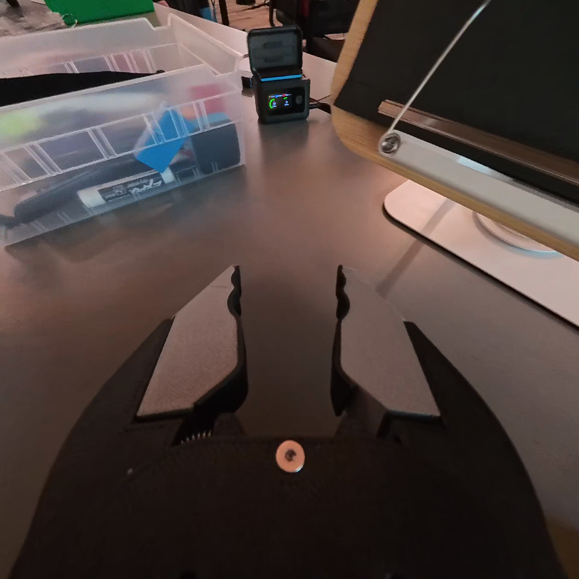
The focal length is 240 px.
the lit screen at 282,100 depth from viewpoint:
13.3 inches
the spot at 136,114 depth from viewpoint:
8.3 inches
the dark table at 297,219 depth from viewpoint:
9.9 inches
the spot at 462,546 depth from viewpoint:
1.5 inches
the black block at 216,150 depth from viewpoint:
10.8 inches
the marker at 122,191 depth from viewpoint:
10.1 inches
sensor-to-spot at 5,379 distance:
6.6 inches
